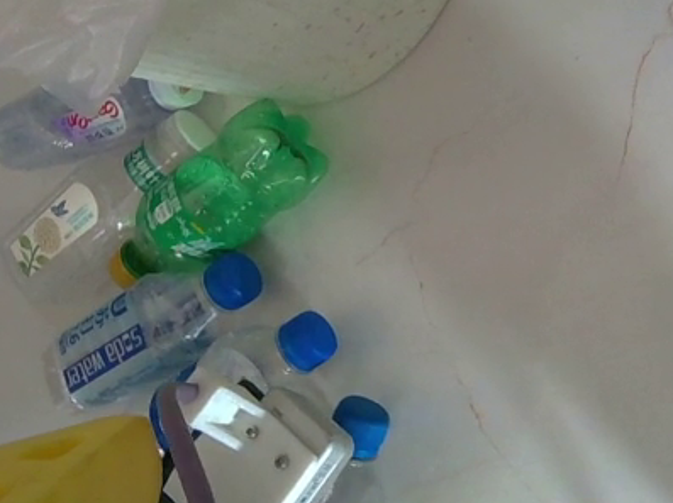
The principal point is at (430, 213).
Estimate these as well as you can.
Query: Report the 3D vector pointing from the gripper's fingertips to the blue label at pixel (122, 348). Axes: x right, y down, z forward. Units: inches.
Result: (-7.3, 1.8, 11.9)
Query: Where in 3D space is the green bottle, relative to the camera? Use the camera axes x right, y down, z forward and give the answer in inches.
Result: (-3.6, -1.0, 14.3)
